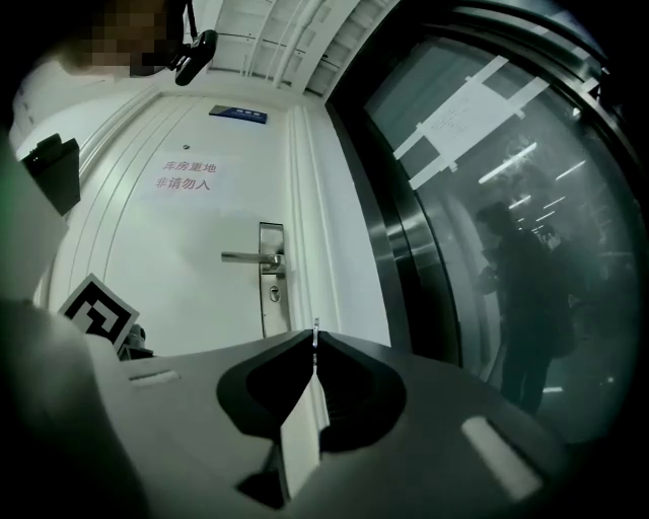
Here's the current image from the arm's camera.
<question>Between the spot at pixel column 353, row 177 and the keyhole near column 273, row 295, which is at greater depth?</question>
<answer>spot at pixel column 353, row 177</answer>
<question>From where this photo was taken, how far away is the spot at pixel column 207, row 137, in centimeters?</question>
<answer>41.5</answer>
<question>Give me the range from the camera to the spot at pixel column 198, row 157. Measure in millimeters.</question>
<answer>379</answer>
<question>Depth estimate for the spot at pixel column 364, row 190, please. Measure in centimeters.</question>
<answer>62.8</answer>
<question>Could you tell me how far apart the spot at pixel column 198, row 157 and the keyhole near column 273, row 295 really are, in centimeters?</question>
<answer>53.0</answer>
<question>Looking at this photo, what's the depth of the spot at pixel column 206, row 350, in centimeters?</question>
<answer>25.8</answer>
